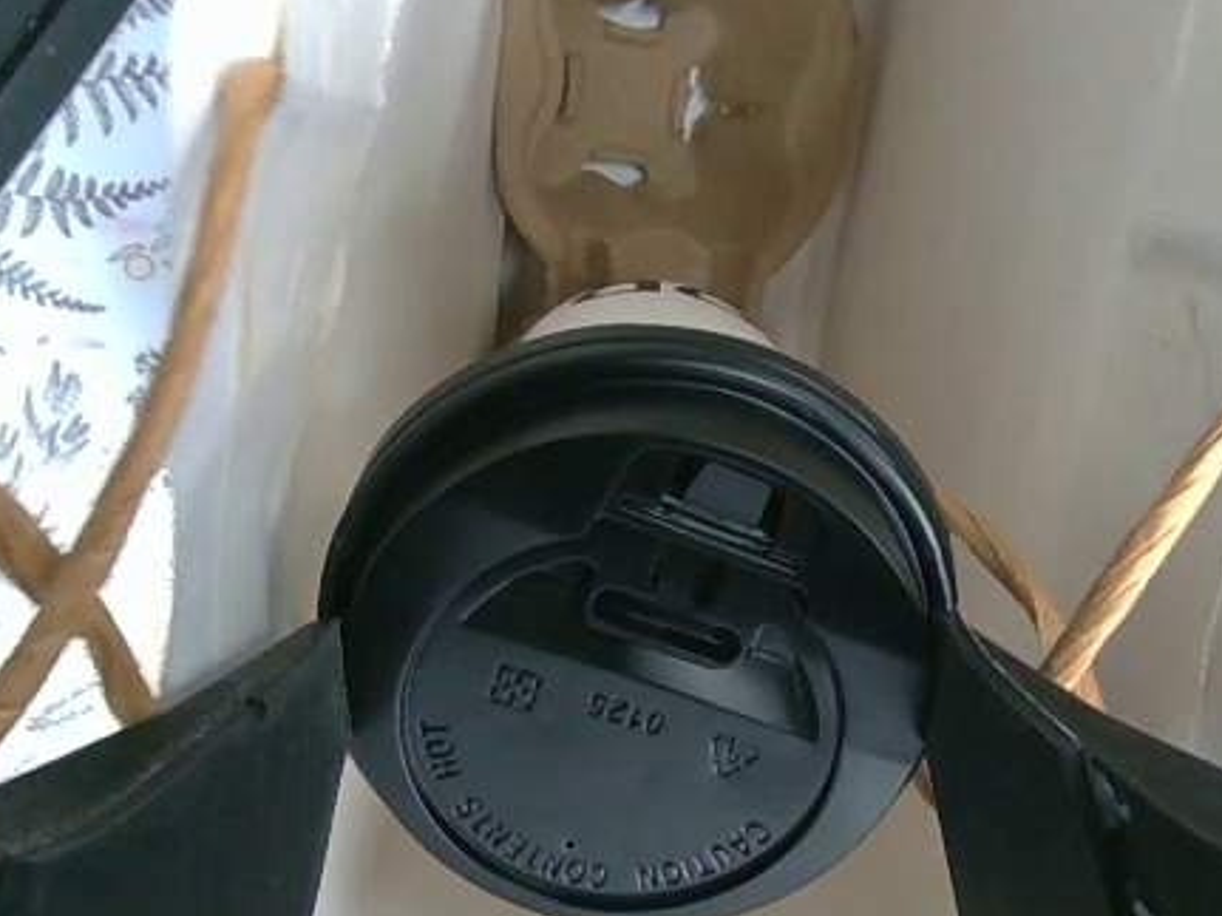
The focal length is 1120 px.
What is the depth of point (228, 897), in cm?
10.1
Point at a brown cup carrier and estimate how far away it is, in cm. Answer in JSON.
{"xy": [679, 49], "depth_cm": 34.7}
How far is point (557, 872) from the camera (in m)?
0.147
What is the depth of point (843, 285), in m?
0.356
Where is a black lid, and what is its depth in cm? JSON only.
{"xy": [639, 571], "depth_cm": 13.3}
